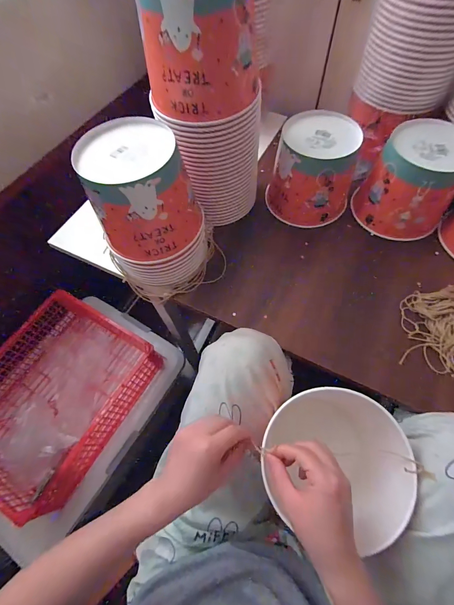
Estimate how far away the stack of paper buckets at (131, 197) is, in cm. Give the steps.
Endpoints: (115, 118), (189, 289)
Real size ≈ 29.4 cm
Size in the image = √((189 − 115)² + (289 − 118)²) = 186 px
Focal length ≈ 280 px
Distance from the camera = focal length × real size / size in the image = 280 × 29.4 / 186 = 44.3 cm
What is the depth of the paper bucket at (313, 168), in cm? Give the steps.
Endpoints: (327, 110), (298, 227)
Real size ≈ 22.0 cm
Size in the image = √((327 − 298)² + (227 − 110)²) = 121 px
Distance from the camera = focal length × real size / size in the image = 280 × 22.0 / 121 = 50.9 cm
